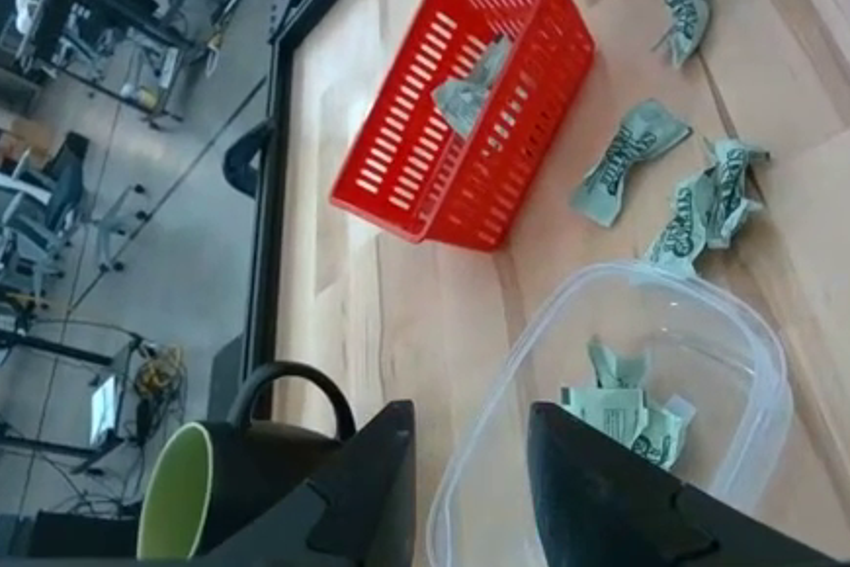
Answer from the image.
How far is the red basket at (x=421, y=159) from the fingertips, broken down into sideways, up-down and forward-back (centimeters)?
Answer: Left: 0.8 centimetres, up: 1.3 centimetres and forward: 32.0 centimetres
What translation, sideways and vertical only, points the jaws at the mug (centimeters)?
Answer: Left: 9.8 centimetres and down: 11.1 centimetres
